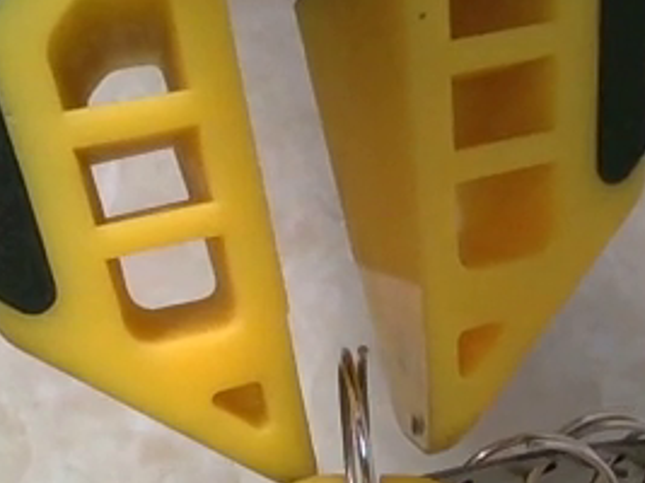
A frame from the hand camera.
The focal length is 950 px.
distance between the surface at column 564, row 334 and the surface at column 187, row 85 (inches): 13.4
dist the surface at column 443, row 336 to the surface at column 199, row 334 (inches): 1.0
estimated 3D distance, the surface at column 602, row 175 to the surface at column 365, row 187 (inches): 1.1
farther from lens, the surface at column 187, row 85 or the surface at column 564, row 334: surface at column 564, row 334
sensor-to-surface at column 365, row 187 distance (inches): 4.4
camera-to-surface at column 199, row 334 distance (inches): 3.7
